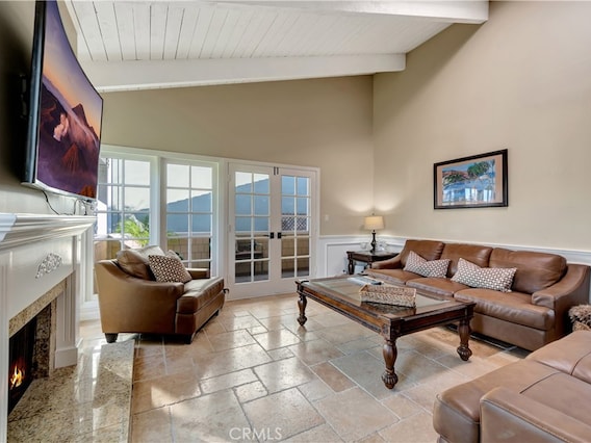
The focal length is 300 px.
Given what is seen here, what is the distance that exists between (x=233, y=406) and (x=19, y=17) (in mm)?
2301

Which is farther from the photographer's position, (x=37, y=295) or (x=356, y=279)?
(x=356, y=279)

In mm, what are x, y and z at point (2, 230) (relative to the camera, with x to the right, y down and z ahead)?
(-869, 26, 928)

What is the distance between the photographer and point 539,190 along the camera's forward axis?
309cm

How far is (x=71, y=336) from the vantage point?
2.22m

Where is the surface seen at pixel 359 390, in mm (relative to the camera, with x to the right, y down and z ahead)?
(437, 1145, 1997)

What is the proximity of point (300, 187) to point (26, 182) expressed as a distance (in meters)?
3.72

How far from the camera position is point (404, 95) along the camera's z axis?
4741 millimetres

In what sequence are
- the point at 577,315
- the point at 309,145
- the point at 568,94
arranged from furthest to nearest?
1. the point at 309,145
2. the point at 568,94
3. the point at 577,315

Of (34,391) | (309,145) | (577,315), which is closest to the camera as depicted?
(34,391)

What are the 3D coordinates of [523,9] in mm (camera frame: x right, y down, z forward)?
(2555, -2365, 3204)

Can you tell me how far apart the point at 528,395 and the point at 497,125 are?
329 centimetres

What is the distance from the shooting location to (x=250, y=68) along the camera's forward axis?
141 inches

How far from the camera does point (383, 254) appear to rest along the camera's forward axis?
15.2ft

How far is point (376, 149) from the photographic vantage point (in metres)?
5.30

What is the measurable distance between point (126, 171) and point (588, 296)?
5128 mm

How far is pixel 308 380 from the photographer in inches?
84.1

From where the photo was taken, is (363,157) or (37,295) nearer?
(37,295)

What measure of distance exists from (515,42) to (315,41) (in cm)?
229

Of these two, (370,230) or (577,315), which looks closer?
(577,315)

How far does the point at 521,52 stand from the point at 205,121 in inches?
154

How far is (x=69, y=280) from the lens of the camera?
2.23 m

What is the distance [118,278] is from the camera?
2.80m
